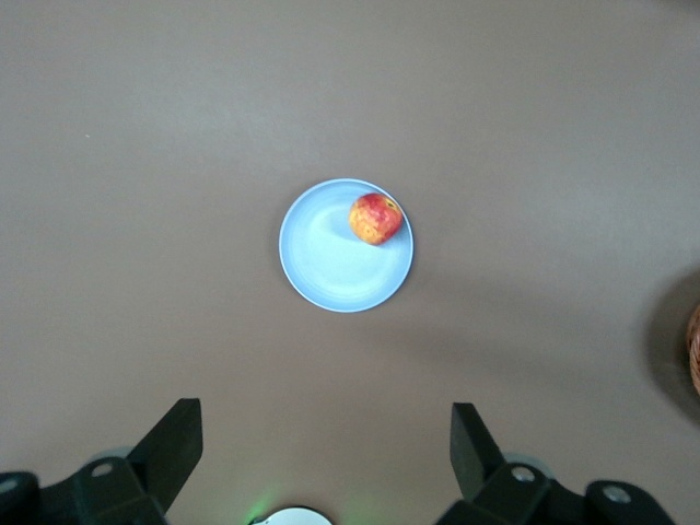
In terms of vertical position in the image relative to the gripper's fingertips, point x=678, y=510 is further down.
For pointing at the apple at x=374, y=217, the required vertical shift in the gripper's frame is up.
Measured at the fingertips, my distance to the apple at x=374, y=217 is 429mm.
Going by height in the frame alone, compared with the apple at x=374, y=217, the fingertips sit lower.
